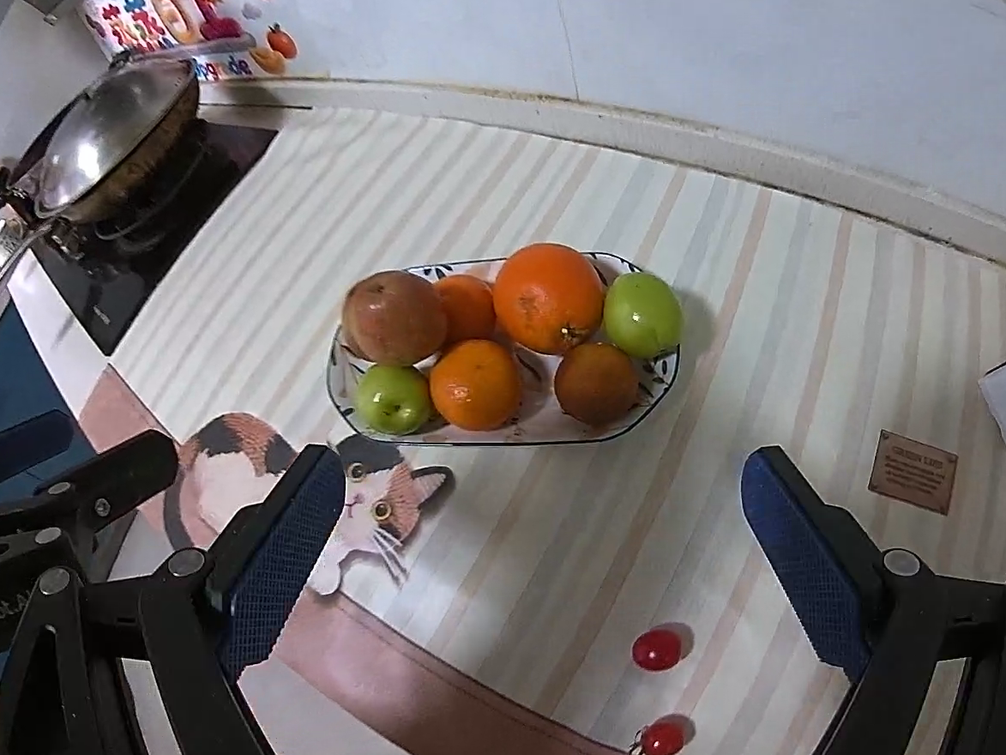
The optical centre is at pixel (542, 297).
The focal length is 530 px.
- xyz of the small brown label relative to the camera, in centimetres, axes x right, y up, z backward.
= [27.2, -11.9, -30.6]
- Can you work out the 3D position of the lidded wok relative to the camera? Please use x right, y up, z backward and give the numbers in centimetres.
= [-54.9, 20.6, -48.3]
